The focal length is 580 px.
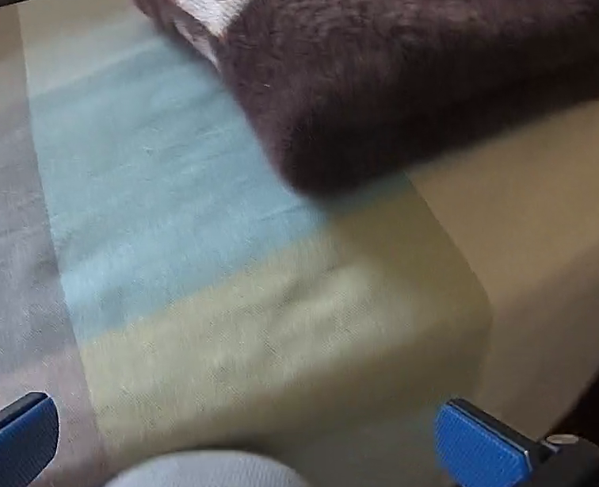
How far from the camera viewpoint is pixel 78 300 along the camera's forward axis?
249mm

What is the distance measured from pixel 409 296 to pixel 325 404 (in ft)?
0.177

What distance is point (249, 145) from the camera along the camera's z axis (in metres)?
0.304

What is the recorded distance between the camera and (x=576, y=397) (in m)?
0.293

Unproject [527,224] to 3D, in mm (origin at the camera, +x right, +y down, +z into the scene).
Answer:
(101, -9, 249)

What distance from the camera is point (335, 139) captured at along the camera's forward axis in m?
0.243

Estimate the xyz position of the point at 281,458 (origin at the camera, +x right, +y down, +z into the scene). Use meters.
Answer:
(-0.006, 0.083, 0.221)

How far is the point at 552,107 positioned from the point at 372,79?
4.78 inches

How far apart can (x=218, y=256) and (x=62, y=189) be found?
11.0 centimetres

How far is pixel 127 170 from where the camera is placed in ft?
1.006

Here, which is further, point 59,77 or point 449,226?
point 59,77

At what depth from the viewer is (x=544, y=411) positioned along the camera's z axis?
0.279 m

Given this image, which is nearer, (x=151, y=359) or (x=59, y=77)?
(x=151, y=359)

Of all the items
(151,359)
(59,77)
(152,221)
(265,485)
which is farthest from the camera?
(59,77)

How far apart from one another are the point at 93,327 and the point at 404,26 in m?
0.184

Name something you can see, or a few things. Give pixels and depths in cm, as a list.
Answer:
- dark brown fleecy garment (374,14): 25.0 cm
- bed (192,228): 26.9 cm

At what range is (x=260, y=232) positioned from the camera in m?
0.261

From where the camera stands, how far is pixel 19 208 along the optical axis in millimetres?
299
